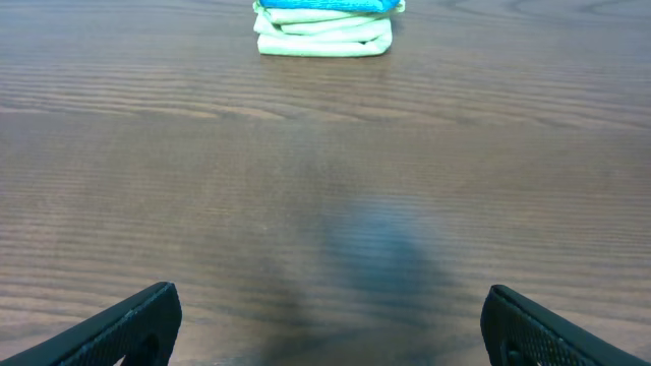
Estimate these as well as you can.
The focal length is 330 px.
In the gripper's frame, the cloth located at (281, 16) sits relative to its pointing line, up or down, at 0.078 meters up.
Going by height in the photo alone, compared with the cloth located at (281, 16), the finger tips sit lower.
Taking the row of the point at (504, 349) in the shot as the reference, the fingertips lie above it.
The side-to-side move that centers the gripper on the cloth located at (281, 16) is 0.049 meters left.
